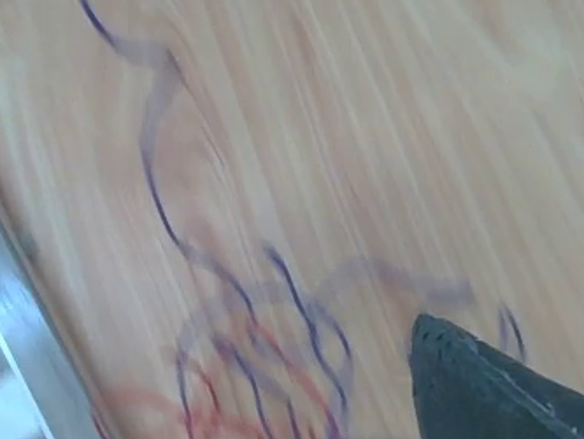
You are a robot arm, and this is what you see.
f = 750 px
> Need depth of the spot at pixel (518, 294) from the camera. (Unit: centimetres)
Approximately 36.3 cm.
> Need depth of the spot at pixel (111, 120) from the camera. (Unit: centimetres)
Approximately 38.5 cm.
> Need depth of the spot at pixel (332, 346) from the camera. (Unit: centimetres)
Approximately 35.6 cm.
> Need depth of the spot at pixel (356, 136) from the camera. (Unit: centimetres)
Approximately 38.3 cm.
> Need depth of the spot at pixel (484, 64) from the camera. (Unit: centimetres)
Approximately 39.4 cm.
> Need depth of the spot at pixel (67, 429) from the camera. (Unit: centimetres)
Approximately 32.1 cm.
